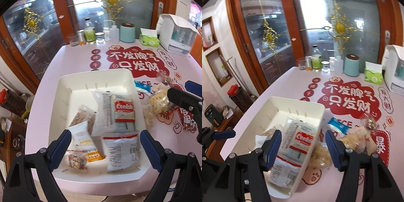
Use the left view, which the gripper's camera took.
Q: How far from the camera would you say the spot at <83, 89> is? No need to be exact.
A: 37 cm or so.
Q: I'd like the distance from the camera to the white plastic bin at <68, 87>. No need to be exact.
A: Maybe 35 cm.
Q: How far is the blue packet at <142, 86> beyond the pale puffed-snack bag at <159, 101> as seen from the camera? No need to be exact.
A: Roughly 6 cm.
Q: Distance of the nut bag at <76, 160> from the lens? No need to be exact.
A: The nut bag at <76, 160> sits about 22 cm away.
